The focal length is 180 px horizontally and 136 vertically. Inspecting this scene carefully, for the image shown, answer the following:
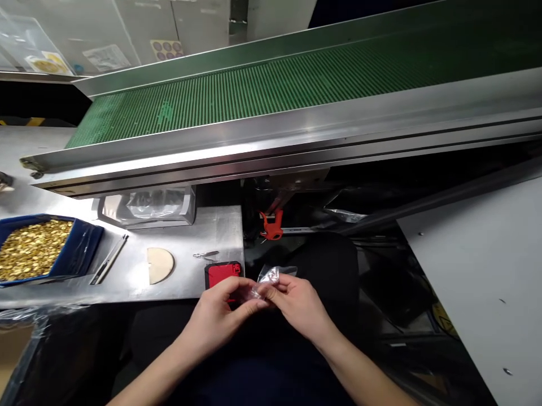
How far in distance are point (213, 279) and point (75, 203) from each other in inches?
18.52

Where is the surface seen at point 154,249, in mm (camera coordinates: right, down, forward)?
(-272, 144, 383)

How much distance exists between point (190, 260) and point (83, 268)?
0.733 feet

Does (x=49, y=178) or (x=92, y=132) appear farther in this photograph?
(x=92, y=132)

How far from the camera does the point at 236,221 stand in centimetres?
48.1

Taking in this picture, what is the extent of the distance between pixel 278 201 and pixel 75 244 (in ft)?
1.519

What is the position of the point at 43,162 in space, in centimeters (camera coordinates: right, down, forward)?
(-41.6, -9.8, 27.2)

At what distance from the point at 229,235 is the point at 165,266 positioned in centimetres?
16.9

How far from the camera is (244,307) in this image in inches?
10.42

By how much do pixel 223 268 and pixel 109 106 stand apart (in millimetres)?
545

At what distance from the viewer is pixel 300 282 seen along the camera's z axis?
0.300m

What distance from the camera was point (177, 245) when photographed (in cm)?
41.4

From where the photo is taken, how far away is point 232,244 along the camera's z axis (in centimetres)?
44.0

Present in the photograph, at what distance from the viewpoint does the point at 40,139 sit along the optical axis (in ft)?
1.569

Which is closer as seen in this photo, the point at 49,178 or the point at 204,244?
the point at 49,178

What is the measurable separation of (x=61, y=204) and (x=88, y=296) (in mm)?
321

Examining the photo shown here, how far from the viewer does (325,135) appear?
10.06 inches

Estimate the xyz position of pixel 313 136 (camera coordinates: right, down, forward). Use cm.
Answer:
(5.6, -12.1, 25.7)

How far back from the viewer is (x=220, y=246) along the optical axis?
1.415 feet

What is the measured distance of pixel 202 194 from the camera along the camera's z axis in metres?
0.553
